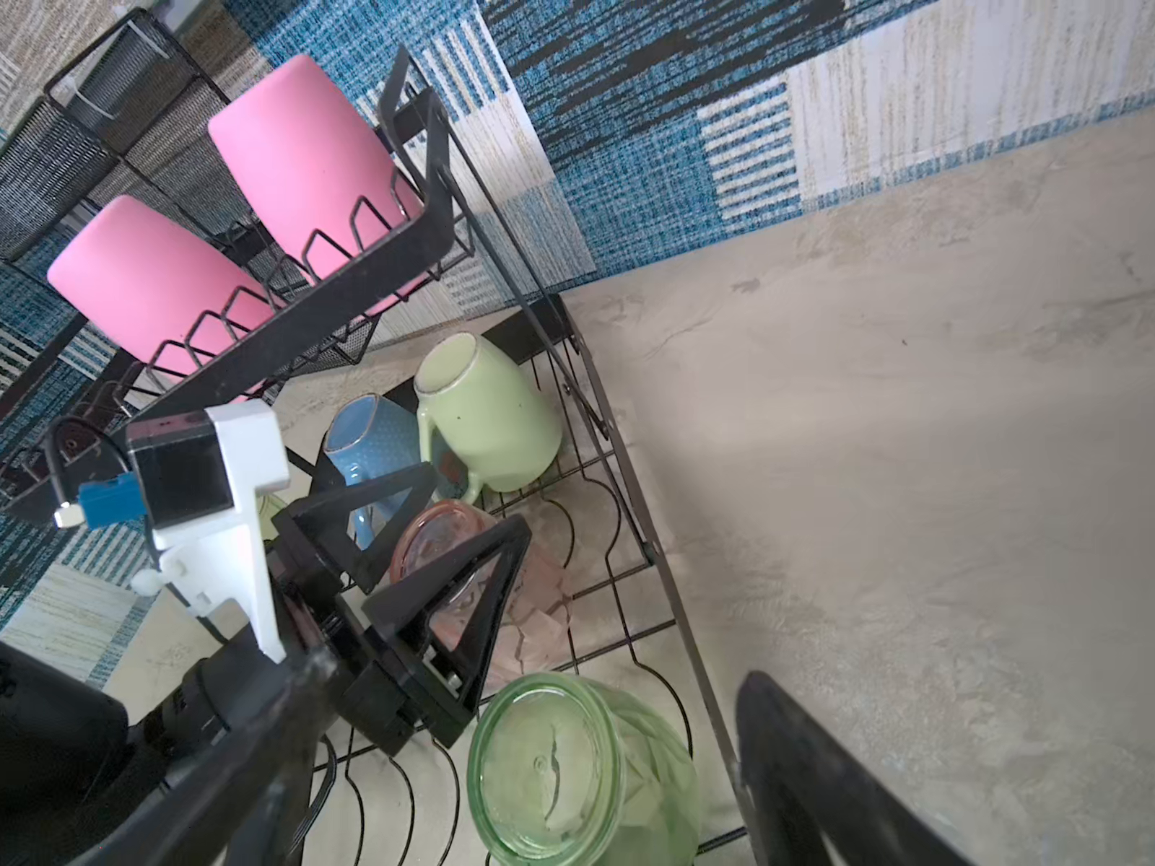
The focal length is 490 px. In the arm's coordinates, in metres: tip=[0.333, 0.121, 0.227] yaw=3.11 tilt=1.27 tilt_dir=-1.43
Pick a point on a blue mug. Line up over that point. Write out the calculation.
Blue mug: pixel (369, 442)
Where the gripper would land: (752, 838)
Error right in the picture ≈ -0.181 m
Error up in the picture ≈ 0.209 m
Picture right, in the arm's axes = (cos(yaw), sin(yaw)) = (cos(3.11), sin(3.11)) = (-1.000, 0.032)
Picture up, in the arm's axes = (-sin(yaw), cos(yaw)) = (-0.032, -1.000)
Move = error right × picture right + error up × picture up = -0.181 × (-1.000, 0.032) + 0.209 × (-0.032, -1.000) = (0.174, -0.215) m
Goal = tip + move = (0.333, 0.121) + (0.174, -0.215) = (0.507, -0.094) m
Length of the move = √(0.174² + (-0.215)²) = 0.277 m
Lined up already (within 0.02 m)? 0.277 ≥ 0.02, so no
